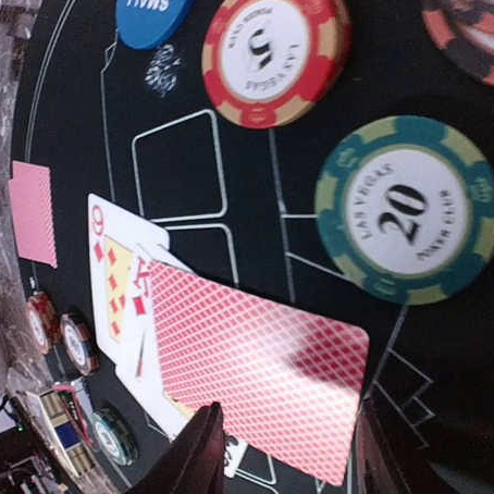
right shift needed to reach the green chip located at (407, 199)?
yes
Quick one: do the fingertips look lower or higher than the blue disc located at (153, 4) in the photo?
The fingertips are lower in the photo.
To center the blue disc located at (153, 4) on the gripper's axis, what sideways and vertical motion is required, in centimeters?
The alignment correction needed for the blue disc located at (153, 4) in the gripper's own frame is 4.9 cm to the left and 11.3 cm up.
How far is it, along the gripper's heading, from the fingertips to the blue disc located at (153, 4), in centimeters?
Roughly 7.0 cm.
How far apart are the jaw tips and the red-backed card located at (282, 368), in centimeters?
The fingertips are 1.9 cm from the red-backed card located at (282, 368).
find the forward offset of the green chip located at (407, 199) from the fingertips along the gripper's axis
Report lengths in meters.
0.007 m along the approach axis.
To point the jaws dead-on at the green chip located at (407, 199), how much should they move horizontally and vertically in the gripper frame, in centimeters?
The in-plane displacement from the gripper axis to the green chip located at (407, 199) amounts to 2.3 cm to the right and 6.2 cm up.
